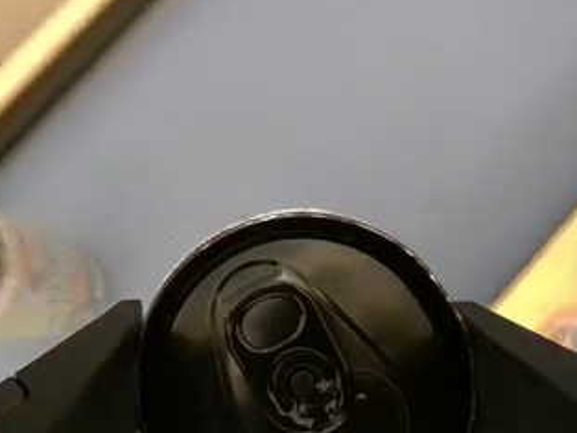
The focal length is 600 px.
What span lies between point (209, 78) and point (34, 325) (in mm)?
193

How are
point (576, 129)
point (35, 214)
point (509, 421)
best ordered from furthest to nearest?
point (576, 129) → point (35, 214) → point (509, 421)

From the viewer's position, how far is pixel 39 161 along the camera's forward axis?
1.200 feet

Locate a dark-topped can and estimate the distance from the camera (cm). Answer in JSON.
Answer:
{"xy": [303, 386], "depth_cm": 9.1}

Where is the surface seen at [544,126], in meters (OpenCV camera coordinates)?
(0.164, -0.058, 0.399)

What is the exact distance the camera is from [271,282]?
0.091 metres

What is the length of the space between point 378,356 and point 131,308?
4.3 centimetres

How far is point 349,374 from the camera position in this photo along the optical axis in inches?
3.63

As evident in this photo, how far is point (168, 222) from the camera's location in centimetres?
36.6

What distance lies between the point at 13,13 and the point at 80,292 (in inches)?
43.23

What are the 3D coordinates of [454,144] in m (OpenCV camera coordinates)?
(0.105, -0.046, 0.391)

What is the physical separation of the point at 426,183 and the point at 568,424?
0.319m

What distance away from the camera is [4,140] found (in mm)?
360

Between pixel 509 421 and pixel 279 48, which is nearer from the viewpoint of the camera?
pixel 509 421

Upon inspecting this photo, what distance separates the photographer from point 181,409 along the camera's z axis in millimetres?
89

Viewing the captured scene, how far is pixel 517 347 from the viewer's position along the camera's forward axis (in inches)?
3.42

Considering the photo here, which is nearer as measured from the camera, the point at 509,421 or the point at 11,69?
the point at 509,421

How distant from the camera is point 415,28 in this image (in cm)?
40.6
